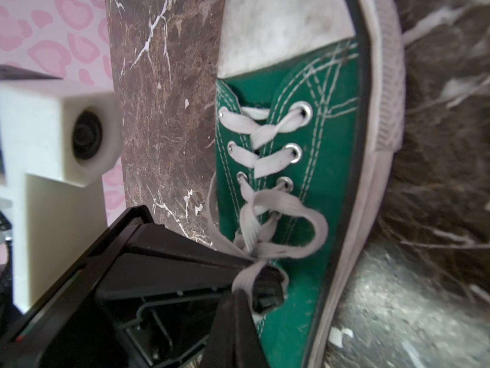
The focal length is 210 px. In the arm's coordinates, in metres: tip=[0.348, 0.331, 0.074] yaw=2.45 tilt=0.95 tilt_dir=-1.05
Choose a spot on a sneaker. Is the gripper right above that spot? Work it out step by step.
Sneaker: at (310, 83)
Spot straight below the gripper: (307, 258)
Offset right in the image ≈ 0.018 m
Offset up in the image ≈ 0.089 m
Image right, in the arm's axes = (cos(yaw), sin(yaw)) = (cos(2.45), sin(2.45)) = (-0.770, 0.638)
Image up, in the arm's axes = (-sin(yaw), cos(yaw)) = (-0.638, -0.770)
Move = offset right × image right + offset up × image up = 0.018 × (-0.770, 0.638) + 0.089 × (-0.638, -0.770) = (-0.071, -0.057) m
Goal = tip + move = (0.348, 0.331) + (-0.071, -0.057) = (0.277, 0.274) m
Length of the move = √((-0.071)² + (-0.057)²) = 0.091 m
Lined up (within 0.02 m)? 0.091 ≥ 0.02, so no
